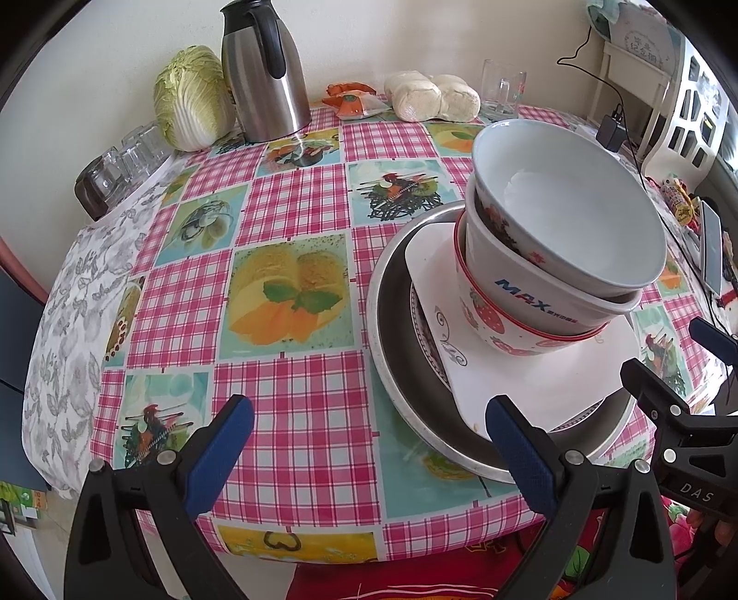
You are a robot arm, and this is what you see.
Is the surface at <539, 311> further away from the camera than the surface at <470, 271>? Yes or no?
no
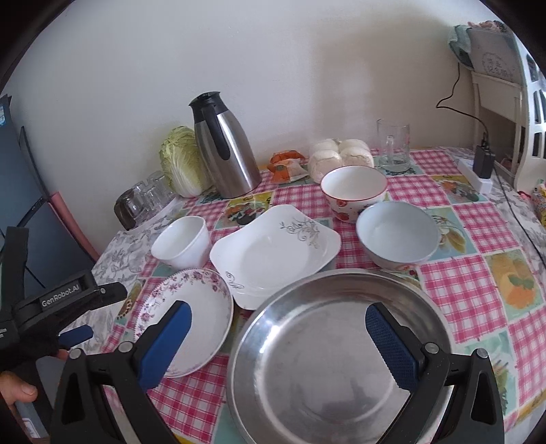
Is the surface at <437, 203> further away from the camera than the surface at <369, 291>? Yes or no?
yes
